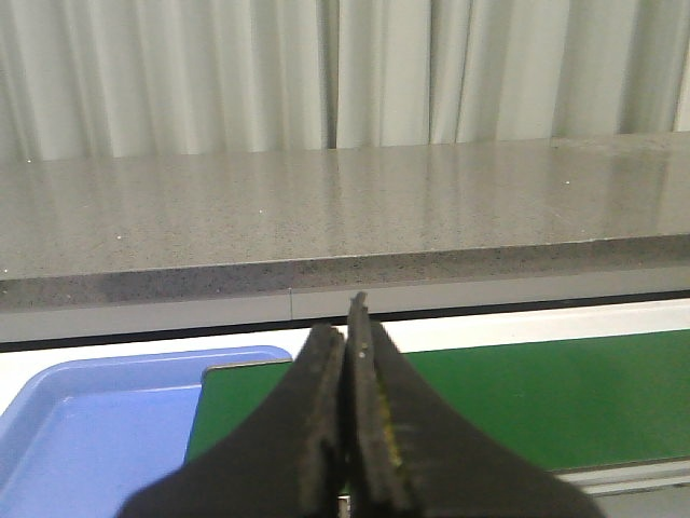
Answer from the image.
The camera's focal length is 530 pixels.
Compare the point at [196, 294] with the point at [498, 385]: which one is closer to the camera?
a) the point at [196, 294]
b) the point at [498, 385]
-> b) the point at [498, 385]
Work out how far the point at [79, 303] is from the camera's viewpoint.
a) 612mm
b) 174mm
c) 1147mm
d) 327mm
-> a) 612mm
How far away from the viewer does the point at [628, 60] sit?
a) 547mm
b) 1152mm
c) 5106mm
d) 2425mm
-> b) 1152mm
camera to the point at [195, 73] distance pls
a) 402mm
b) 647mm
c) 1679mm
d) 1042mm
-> d) 1042mm
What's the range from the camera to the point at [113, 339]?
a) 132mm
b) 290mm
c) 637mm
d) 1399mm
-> c) 637mm
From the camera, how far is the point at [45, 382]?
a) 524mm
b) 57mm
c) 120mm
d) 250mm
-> a) 524mm
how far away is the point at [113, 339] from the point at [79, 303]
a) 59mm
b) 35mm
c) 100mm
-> a) 59mm
